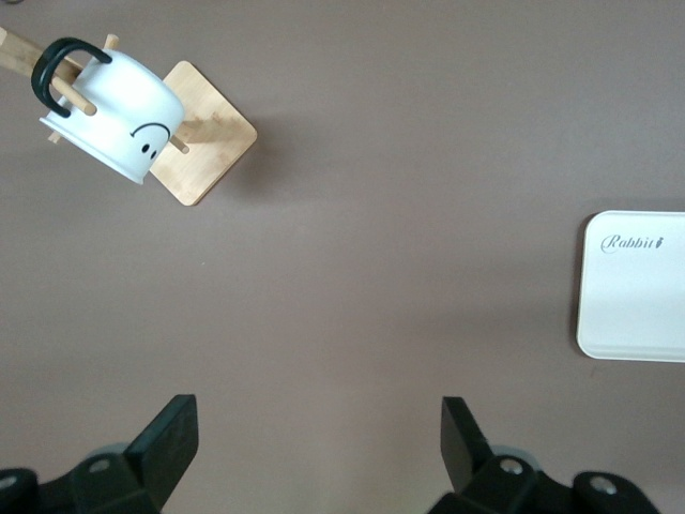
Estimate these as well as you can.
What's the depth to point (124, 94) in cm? 34.6 centimetres.
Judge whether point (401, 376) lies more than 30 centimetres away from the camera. Yes.
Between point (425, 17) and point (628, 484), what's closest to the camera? Point (628, 484).
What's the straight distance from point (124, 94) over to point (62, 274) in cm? 45.6 centimetres.
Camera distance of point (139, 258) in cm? 66.0 centimetres.
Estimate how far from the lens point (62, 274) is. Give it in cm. 67.1 centimetres.
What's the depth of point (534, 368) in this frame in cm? 63.5 centimetres.
